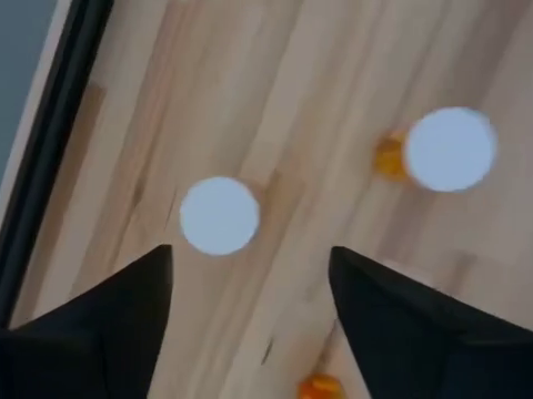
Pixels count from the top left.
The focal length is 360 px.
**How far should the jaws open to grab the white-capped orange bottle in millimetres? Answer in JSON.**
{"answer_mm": 46}

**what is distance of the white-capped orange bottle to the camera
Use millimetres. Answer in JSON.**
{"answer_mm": 203}

